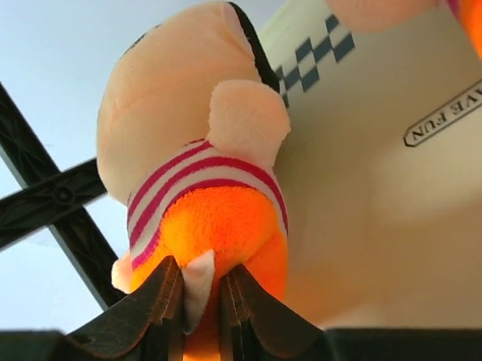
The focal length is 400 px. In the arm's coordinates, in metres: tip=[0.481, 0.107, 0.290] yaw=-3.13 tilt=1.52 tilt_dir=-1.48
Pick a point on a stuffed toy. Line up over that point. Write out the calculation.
Stuffed toy: at (192, 120)
Spot straight below the gripper: (195, 260)
Offset right in the picture ≈ 0.019 m
Offset up in the picture ≈ 0.051 m
Picture right, in the arm's axes = (cos(yaw), sin(yaw)) = (cos(-3.13), sin(-3.13)) = (-1.000, -0.012)
Picture up, in the arm's axes = (-sin(yaw), cos(yaw)) = (0.012, -1.000)
Move = offset right × picture right + offset up × picture up = 0.019 × (-1.000, -0.012) + 0.051 × (0.012, -1.000) = (-0.018, -0.051) m
New position = tip + move = (0.481, 0.107) + (-0.018, -0.051) = (0.463, 0.056) m
Distance to move = √((-0.018)² + (-0.051)²) = 0.054 m
Lined up already (within 0.02 m)? 0.054 ≥ 0.02, so no
